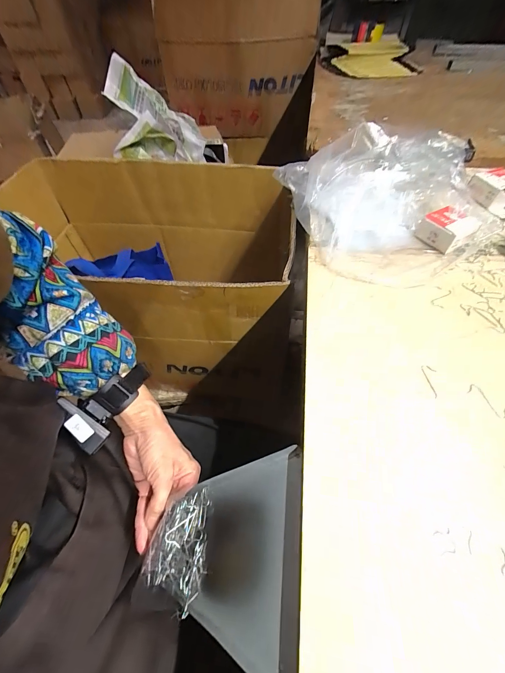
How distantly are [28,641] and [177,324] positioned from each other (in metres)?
0.389

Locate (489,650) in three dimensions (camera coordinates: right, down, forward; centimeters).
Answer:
(14.3, 18.9, 17.1)

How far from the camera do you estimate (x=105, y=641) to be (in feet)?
1.001

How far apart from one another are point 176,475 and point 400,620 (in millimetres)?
223

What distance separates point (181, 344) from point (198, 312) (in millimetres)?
114

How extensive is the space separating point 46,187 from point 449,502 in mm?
914

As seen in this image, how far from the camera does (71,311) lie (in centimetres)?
29.1

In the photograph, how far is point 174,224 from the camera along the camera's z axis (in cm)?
72.9

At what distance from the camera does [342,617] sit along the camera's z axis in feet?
0.631

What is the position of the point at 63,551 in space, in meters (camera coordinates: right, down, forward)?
(-0.173, 0.198, 0.261)

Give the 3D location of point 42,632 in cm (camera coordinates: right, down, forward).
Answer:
(-18.4, 25.9, 24.8)

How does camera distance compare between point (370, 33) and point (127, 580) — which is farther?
point (370, 33)

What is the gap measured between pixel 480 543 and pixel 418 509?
41 mm

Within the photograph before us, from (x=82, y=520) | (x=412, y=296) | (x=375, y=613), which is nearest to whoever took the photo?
(x=375, y=613)

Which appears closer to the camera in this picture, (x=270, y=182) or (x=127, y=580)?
(x=127, y=580)

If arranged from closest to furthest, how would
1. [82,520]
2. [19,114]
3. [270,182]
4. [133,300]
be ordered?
[82,520] → [133,300] → [270,182] → [19,114]

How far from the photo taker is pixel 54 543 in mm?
269

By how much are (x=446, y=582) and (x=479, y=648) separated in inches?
1.22

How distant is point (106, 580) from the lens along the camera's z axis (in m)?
0.314

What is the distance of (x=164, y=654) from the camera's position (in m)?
0.314

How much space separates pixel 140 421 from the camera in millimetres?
321

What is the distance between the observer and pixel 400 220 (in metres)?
0.371

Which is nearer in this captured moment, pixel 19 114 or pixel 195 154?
pixel 195 154
